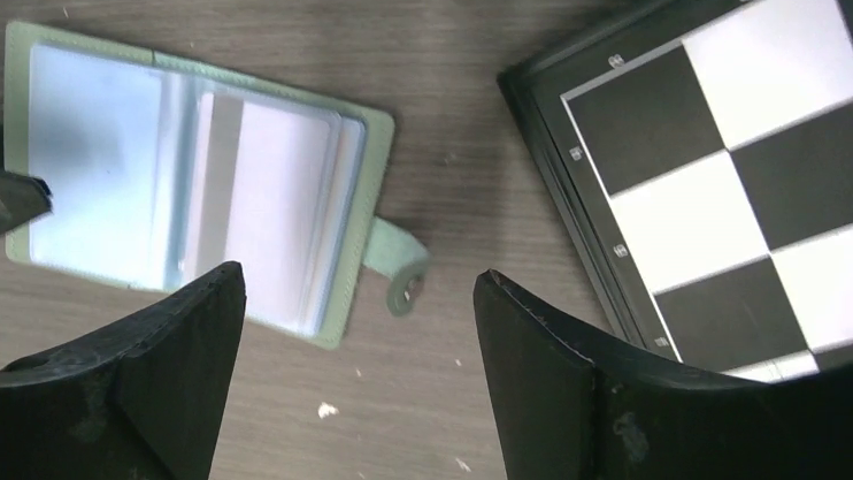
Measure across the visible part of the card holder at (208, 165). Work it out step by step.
Physical size ≈ 18.6 cm
Edges: (5, 135), (425, 248)
Apparent size = √((425 - 5)² + (248 - 135)²) = 435 px
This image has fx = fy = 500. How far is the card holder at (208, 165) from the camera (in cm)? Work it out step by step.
Distance = focal length × physical size / apparent size = 500 × 18.6 / 435 = 21.4 cm
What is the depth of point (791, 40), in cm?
13.6
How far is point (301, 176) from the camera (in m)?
0.19
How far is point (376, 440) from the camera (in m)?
0.23
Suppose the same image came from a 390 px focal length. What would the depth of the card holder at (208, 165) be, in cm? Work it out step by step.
Distance = focal length × physical size / apparent size = 390 × 18.6 / 435 = 16.7 cm
